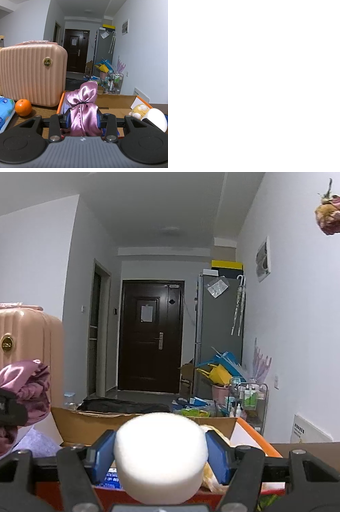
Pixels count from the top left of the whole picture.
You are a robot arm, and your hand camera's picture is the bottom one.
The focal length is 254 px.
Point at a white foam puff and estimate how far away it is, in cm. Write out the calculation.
Pixel: (160, 456)
Endpoints: (114, 458), (207, 458)
Size in the image = 207 - 114 = 93 px
Real size: about 4.7 cm
Distance = focal length * real size / size in the image = 254 * 4.7 / 93 = 12.8 cm
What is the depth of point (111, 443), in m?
0.12
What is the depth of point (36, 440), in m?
0.30
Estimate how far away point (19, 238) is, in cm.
240.8
